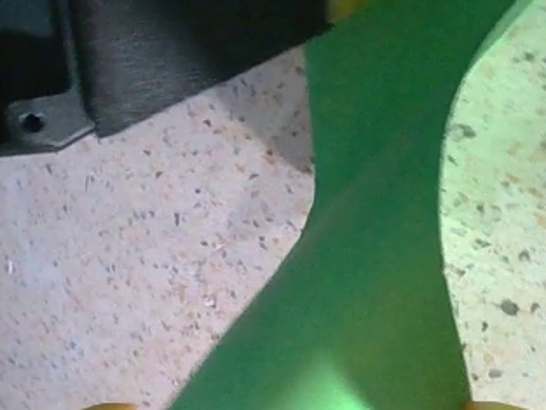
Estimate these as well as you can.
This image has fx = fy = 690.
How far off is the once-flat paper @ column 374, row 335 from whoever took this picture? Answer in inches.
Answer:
4.3 inches
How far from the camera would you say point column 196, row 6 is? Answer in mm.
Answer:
89 millimeters
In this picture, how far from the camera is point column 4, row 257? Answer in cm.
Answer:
30.3 centimeters
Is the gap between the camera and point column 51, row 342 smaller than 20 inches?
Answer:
yes
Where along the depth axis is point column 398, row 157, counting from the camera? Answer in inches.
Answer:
5.4 inches
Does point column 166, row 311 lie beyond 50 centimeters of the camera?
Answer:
no
